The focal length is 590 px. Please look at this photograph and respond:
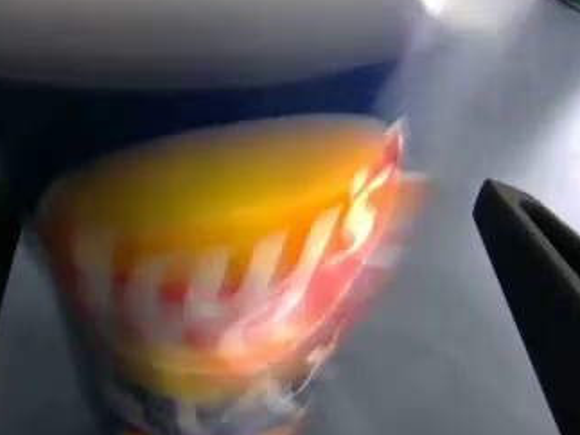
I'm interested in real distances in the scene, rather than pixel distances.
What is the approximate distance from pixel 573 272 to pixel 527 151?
24.0 cm

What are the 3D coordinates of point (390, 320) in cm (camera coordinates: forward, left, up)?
(25.0, -4.0, -4.3)

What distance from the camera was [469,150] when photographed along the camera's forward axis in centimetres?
32.3

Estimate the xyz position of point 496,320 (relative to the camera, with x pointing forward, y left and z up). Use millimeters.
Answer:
(254, -84, -43)

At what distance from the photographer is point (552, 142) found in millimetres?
330

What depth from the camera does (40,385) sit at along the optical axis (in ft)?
0.716

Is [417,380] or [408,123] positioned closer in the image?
[417,380]

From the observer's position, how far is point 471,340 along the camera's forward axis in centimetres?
24.7

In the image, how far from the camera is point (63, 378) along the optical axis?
221mm

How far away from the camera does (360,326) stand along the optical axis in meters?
0.247

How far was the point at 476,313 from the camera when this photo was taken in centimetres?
25.6

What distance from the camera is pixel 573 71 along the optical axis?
37.5 centimetres

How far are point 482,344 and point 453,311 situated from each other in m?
0.017

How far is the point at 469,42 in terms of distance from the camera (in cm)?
38.8

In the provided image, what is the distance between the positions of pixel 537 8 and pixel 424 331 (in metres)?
0.277

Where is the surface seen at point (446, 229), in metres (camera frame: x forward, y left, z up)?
(0.285, -0.071, -0.006)

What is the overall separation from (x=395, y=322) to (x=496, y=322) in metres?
0.041

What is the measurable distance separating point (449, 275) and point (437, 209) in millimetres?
39

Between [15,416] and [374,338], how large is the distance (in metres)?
0.145

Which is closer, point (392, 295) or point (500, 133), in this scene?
point (392, 295)
